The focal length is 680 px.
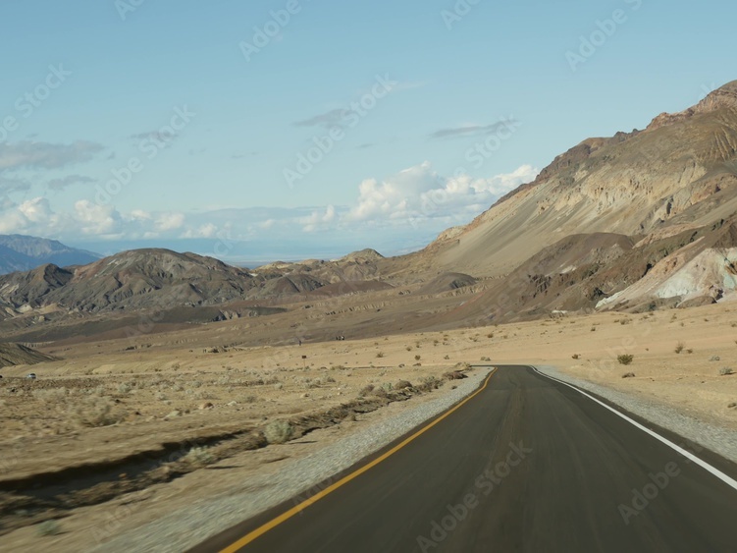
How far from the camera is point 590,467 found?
10.4 metres

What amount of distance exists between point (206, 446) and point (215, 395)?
62.3 ft

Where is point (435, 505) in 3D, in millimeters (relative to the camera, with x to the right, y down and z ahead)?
(810, 2767, 8254)

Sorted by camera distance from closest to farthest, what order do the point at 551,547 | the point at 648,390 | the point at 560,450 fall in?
the point at 551,547 < the point at 560,450 < the point at 648,390

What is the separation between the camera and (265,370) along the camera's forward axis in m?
63.0

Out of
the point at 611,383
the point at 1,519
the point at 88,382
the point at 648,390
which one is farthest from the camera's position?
the point at 88,382

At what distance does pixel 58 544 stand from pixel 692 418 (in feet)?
49.9

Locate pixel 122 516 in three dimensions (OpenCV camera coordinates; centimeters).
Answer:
(-310, 302, 878)

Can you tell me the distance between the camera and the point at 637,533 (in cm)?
687

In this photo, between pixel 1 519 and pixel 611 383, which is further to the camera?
pixel 611 383

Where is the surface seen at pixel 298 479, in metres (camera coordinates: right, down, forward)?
(-1.04, 3.05, 10.34)

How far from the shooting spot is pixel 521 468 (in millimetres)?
10388

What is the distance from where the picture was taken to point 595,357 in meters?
55.9

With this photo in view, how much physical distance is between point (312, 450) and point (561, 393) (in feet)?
45.8

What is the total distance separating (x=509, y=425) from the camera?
51.6 feet

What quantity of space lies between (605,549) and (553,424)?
375 inches

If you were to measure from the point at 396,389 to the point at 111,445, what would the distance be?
1678cm

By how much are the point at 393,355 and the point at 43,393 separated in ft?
147

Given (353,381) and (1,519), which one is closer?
(1,519)

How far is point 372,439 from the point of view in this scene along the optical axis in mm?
14328

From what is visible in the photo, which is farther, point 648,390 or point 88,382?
point 88,382

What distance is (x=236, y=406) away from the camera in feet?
83.0

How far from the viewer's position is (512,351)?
236 feet
